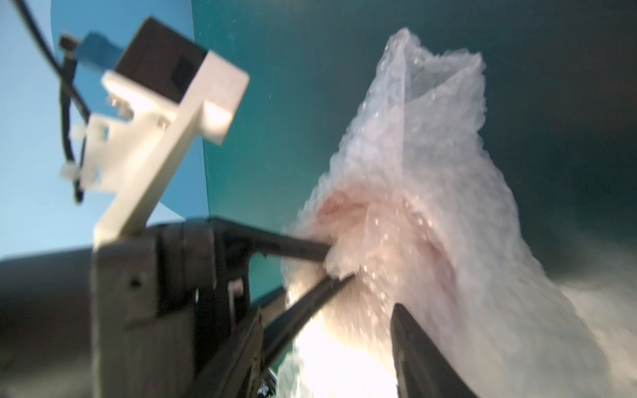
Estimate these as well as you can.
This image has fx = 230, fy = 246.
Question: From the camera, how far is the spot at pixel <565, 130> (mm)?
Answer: 112 mm

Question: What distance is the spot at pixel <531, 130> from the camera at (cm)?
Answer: 12.0 cm

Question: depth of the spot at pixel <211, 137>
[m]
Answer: 0.116 m

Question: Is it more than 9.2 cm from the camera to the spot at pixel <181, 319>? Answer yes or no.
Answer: no

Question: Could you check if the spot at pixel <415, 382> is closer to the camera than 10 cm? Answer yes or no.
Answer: yes

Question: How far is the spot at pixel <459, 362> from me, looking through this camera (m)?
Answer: 0.088 m

